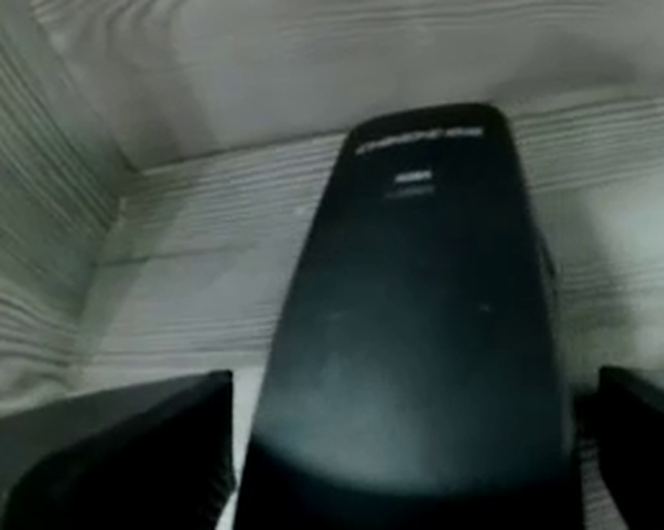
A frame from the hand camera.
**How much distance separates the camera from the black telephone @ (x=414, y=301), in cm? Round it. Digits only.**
9

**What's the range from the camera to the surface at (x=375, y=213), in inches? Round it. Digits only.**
4

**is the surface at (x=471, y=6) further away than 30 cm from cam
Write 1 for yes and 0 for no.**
0

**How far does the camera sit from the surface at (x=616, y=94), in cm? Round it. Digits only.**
16

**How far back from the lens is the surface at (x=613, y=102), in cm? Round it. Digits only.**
16

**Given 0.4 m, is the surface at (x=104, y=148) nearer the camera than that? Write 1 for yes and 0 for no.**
1

